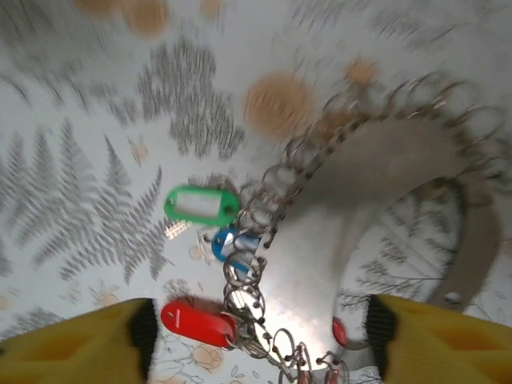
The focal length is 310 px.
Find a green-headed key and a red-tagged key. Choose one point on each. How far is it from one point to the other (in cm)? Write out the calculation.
Green-headed key: pixel (214, 207), depth ≈ 19.4 cm
Red-tagged key: pixel (205, 327), depth ≈ 18.8 cm
Gap in the image plane ≈ 7.3 cm
Depth gap = 19.4 − 18.8 = 0.6 cm
Straight-line distance = √(gap in the image plane² + depth gap²) = √(7.3² + 0.6²) = 7.3 cm
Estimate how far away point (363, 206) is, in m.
0.186
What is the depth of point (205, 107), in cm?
19.8
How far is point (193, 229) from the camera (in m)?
0.198
